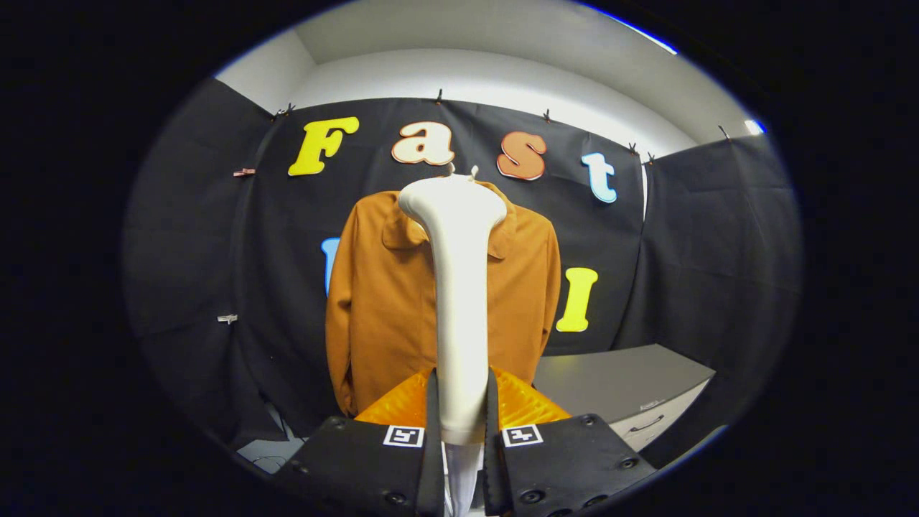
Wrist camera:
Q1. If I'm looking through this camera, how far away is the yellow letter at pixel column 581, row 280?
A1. 90.6 centimeters

